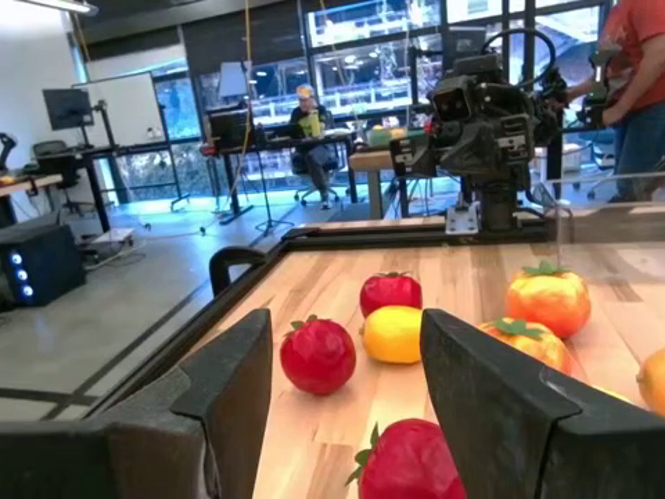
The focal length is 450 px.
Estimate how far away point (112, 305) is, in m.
3.144
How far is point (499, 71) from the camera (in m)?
0.589
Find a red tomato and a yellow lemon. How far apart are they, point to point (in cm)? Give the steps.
Red tomato: pixel (391, 289), depth ≈ 49.7 cm
Yellow lemon: pixel (391, 331), depth ≈ 42.5 cm
Gap in the image plane ≈ 3.8 cm
Depth gap = 49.7 - 42.5 = 7.2 cm
Straight-line distance = sqrt(gap in the image plane^2 + depth gap^2) = sqrt(3.8^2 + 7.2^2) = 8.1 cm
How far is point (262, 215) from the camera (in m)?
4.879
